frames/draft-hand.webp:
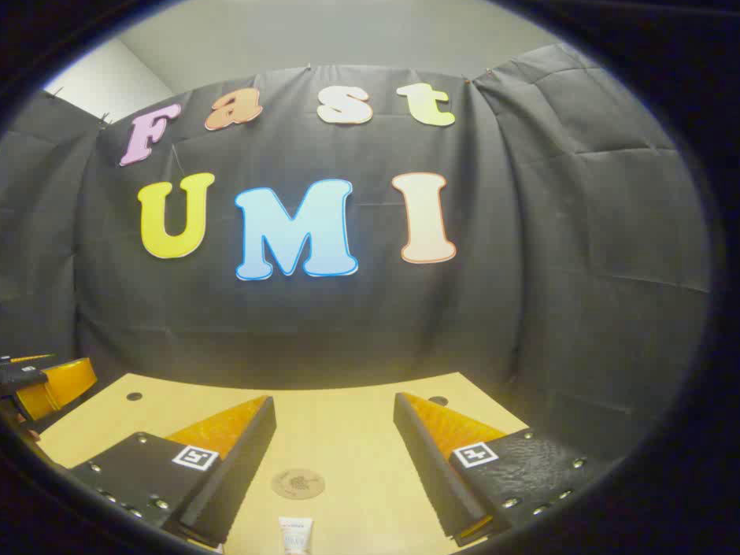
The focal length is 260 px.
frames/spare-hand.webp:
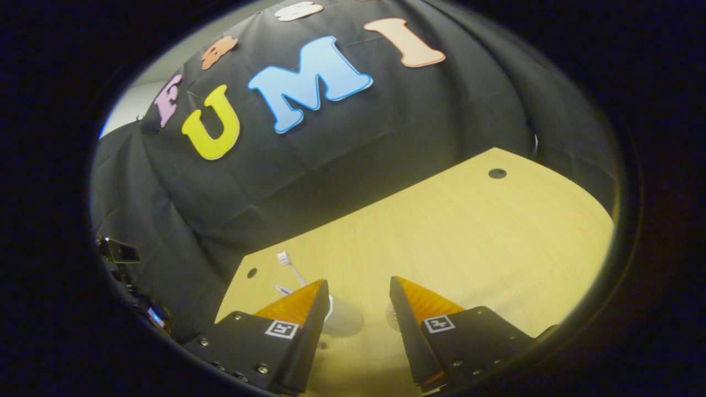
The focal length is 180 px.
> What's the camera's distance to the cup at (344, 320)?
0.207 m
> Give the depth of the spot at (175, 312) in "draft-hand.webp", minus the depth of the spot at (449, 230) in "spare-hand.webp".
0.225 m
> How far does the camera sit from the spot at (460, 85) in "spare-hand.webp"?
0.393 m
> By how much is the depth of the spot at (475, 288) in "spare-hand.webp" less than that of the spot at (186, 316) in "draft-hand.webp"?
0.363 m
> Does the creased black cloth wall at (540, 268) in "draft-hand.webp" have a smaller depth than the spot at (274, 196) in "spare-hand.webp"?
nope
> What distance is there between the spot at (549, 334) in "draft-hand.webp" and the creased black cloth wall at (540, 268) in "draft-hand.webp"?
0.236 m
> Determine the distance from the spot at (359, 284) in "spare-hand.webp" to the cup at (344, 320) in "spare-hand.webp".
0.117 m
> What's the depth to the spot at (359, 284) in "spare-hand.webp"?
0.321 m
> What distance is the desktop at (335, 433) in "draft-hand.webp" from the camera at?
0.452 m
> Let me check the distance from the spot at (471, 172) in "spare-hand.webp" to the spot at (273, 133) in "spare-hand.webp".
0.627 m
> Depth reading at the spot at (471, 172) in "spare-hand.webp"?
0.436 m
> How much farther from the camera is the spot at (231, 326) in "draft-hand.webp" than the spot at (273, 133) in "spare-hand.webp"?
0.108 m
